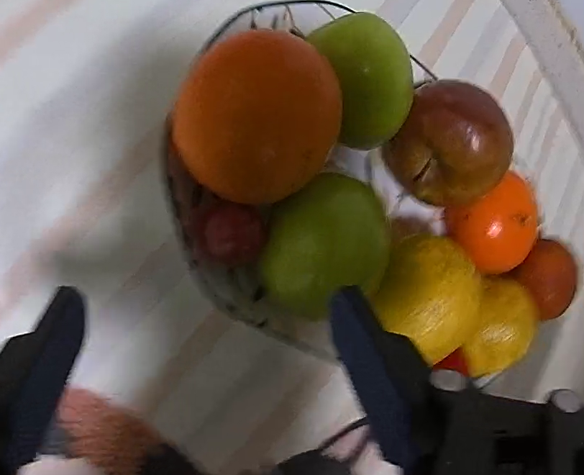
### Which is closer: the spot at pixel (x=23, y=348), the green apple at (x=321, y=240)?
The spot at pixel (x=23, y=348)

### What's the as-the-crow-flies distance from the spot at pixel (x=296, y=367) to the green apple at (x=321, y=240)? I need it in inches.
~3.6 inches

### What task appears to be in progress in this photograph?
The gripper appears to be picking fruit from, or placing fruit into, a basket.

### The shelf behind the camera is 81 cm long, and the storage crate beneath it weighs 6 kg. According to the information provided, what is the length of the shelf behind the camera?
81 cm

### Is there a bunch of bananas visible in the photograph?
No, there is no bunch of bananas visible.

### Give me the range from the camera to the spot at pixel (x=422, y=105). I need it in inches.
~7.6 inches

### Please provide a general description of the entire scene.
The photograph shows a wire basket filled with round fruits in orange, green, yellow and dark red, resting on a pale surface with light brown stripes. Dark gripper fingers extend into the view from the lower edge, and the image is somewhat blurred.

